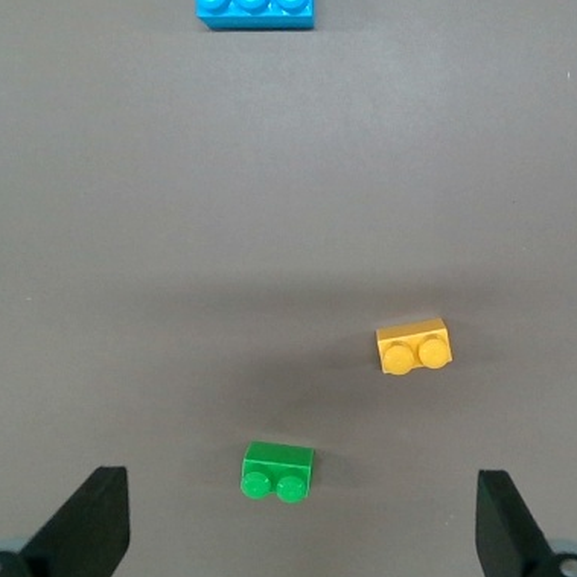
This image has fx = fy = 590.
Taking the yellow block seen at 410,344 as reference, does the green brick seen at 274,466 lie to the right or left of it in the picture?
left
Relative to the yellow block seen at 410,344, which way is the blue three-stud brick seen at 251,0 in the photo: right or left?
left
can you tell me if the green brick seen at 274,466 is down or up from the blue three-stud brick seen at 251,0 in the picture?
down
